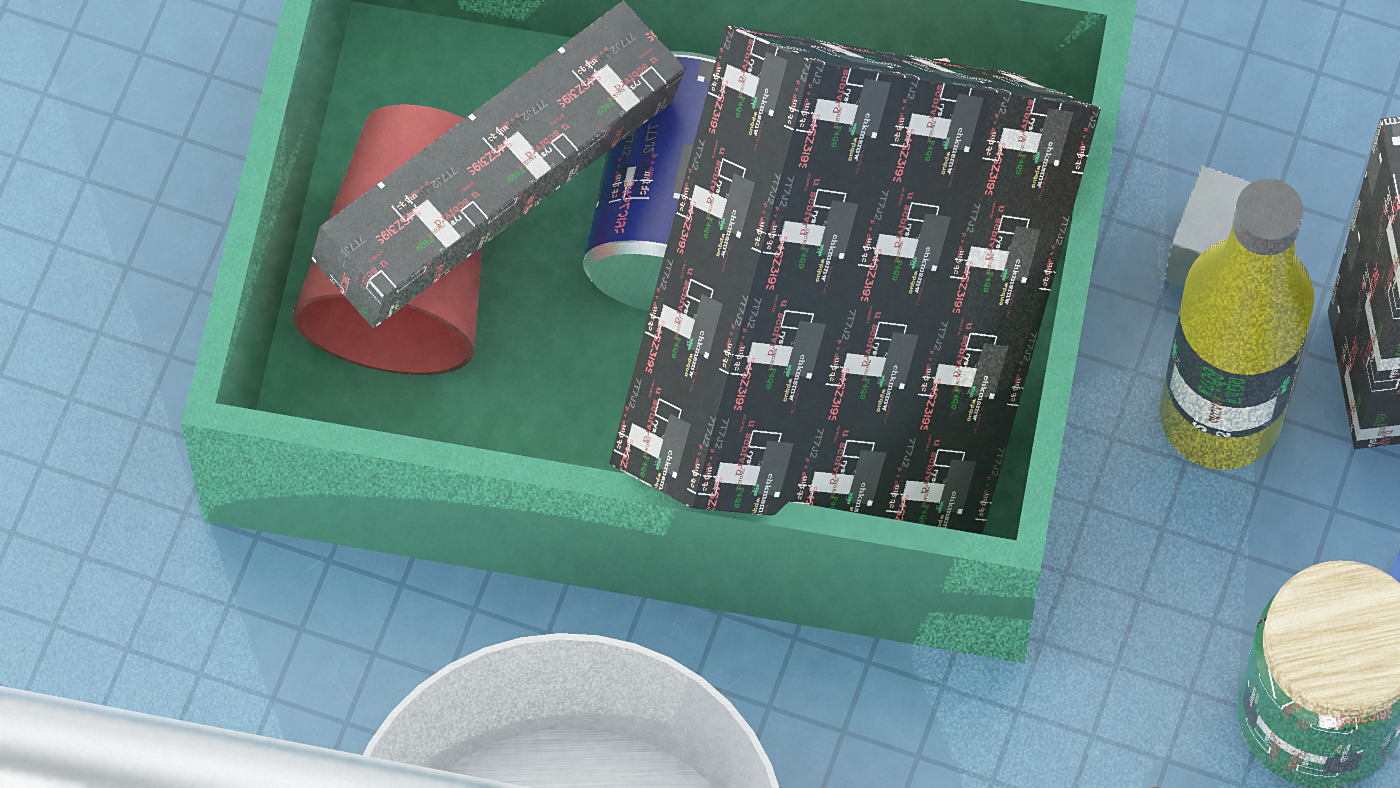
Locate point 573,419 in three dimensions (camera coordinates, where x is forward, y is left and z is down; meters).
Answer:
(2.571, 0.061, 0.012)

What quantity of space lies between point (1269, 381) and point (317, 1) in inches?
19.30

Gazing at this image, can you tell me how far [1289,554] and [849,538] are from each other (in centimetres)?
25.0

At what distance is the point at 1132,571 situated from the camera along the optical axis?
2.54m

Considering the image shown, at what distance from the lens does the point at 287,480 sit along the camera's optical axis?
248.3 centimetres

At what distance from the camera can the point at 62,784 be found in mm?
1909

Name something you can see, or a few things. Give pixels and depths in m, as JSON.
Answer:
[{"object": "jar", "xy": [1325, 676], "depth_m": 2.408}, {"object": "box", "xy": [852, 282], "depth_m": 2.411}]

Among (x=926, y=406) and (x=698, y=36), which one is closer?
(x=926, y=406)

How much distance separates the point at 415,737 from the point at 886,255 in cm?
30.9

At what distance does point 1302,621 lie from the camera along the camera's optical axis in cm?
241.8

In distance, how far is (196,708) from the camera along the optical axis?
2.52m

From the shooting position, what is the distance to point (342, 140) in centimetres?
263.0

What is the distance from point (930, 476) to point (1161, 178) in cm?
24.1

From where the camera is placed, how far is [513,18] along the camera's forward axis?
8.680ft

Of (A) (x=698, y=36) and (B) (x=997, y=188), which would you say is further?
(A) (x=698, y=36)

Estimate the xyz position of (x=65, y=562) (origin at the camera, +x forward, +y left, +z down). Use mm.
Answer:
(2544, 304, 81)

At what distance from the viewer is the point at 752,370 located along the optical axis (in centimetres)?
239.0
